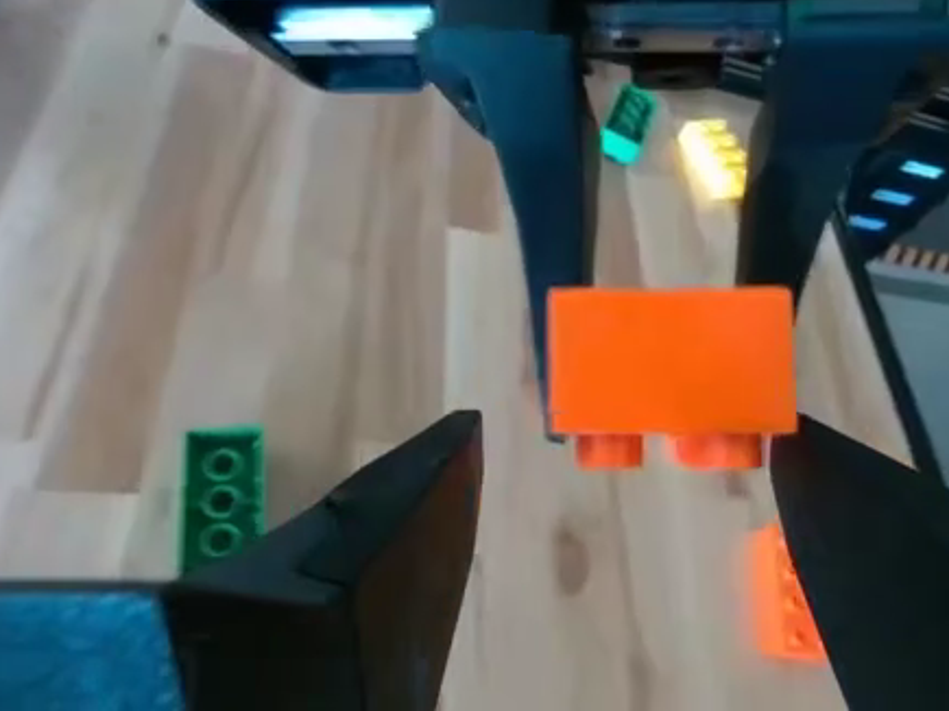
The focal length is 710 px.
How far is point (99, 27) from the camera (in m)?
0.43
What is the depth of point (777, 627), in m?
0.37
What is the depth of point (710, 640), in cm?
36.1
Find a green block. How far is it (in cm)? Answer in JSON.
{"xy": [223, 472], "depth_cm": 30.4}
